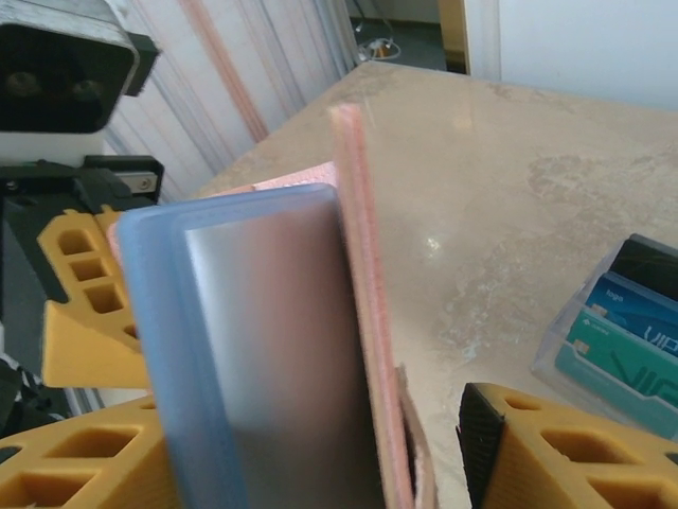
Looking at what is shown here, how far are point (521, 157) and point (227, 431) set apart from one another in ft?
1.80

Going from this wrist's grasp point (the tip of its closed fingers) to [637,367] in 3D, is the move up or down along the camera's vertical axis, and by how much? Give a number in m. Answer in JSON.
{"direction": "down", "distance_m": 0.049}

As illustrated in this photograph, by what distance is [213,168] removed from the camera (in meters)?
0.79

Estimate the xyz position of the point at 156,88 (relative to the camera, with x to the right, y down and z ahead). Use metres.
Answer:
(-0.294, -0.266, 0.676)

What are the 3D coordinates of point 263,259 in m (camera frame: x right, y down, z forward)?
(-0.012, 0.001, 0.067)

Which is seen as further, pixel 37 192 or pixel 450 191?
pixel 450 191

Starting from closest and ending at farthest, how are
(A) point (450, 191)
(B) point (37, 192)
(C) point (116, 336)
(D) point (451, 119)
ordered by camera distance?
(C) point (116, 336)
(B) point (37, 192)
(A) point (450, 191)
(D) point (451, 119)

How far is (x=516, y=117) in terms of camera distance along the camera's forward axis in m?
0.58

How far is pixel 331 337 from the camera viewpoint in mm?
73

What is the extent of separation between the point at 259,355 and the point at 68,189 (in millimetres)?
135

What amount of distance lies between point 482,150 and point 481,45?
27.9 cm

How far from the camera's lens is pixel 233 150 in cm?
80.7

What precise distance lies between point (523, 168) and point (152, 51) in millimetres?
475

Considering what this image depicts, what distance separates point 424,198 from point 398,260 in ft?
0.34

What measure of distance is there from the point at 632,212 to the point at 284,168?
0.48 m

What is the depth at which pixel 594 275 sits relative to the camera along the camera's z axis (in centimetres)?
33.4

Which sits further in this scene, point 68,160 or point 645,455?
point 68,160

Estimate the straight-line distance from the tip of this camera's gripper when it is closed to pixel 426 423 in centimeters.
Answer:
29.7

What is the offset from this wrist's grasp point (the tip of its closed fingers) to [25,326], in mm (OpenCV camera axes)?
(-104, -9, 43)

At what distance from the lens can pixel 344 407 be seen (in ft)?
0.24

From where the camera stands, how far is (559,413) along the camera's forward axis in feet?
0.24

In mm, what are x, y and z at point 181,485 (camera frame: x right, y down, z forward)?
(-26, 39, 69)

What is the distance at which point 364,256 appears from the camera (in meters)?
0.06

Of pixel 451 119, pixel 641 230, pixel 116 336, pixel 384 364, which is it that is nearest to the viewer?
pixel 384 364

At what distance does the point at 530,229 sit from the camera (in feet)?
1.49

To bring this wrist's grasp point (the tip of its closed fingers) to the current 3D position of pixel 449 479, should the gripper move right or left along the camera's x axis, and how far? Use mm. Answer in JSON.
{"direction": "right", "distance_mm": 88}

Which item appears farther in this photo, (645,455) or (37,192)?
(37,192)
